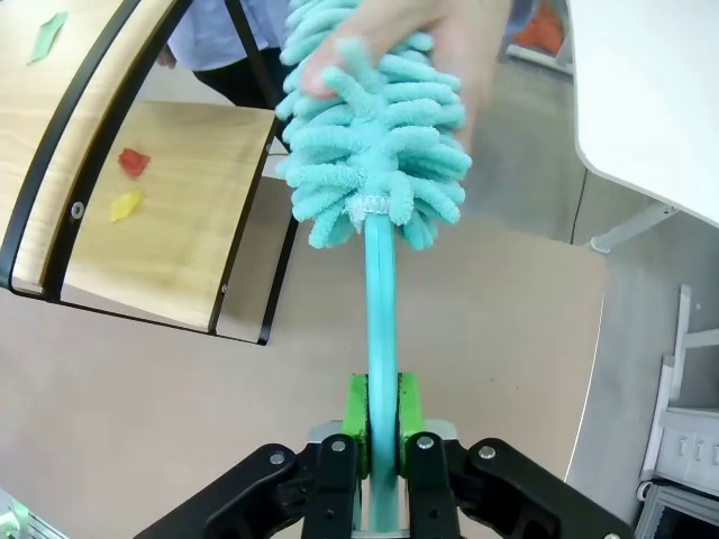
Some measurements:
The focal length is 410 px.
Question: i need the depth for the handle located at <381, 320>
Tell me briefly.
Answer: Depth: 4.9in.

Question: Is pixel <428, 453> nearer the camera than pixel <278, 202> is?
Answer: Yes

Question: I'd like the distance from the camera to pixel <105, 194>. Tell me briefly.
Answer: I'd say 14.3in.

